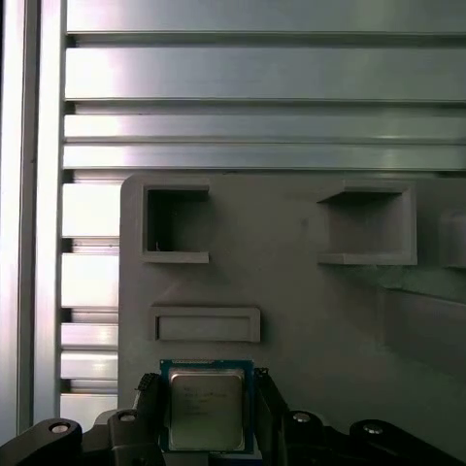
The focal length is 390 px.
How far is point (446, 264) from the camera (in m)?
0.207
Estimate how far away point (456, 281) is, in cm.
20.9
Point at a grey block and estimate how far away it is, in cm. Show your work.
Position in the image: (177, 324)
Opposite edges: (149, 323), (259, 325)
Apparent size = sqrt((259 - 149)**2 + (325 - 323)**2) = 110 px
Physical size ~ 5.7 cm
Depth = focal length * physical size / apparent size = 390 * 5.7 / 110 = 20.2 cm
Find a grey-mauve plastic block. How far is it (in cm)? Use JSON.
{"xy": [371, 213], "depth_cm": 20.1}
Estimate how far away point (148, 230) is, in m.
0.177
